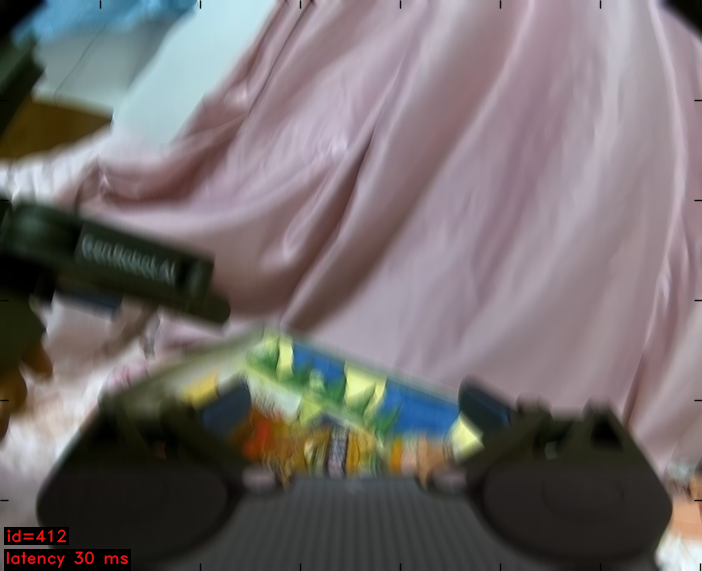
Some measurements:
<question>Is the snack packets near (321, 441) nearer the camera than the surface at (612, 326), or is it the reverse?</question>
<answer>the snack packets near (321, 441)</answer>
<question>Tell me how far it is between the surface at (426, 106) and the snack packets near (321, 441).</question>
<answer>41.4 centimeters</answer>
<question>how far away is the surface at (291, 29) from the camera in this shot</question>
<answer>38.7 centimeters</answer>
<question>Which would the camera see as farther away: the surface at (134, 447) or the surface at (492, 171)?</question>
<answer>the surface at (492, 171)</answer>
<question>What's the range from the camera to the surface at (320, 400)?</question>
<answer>34.2 centimeters</answer>
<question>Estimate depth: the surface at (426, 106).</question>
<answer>37.2 centimeters</answer>
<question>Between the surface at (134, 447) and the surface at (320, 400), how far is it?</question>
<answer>29.6 centimeters</answer>
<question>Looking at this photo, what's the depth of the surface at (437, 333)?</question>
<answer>46.3 centimeters</answer>
